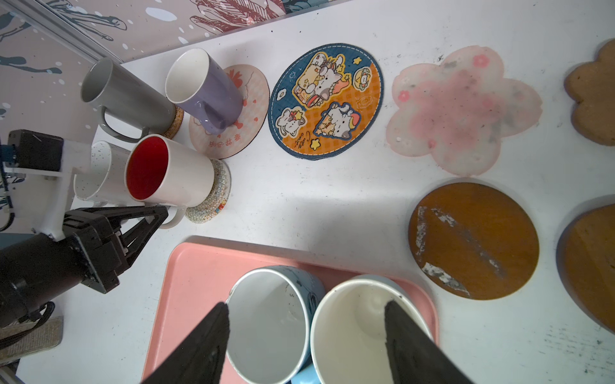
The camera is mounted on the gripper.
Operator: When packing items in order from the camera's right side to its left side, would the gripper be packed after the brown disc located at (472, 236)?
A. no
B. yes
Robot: B.
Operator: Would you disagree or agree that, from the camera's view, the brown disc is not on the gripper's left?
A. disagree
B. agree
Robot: B.
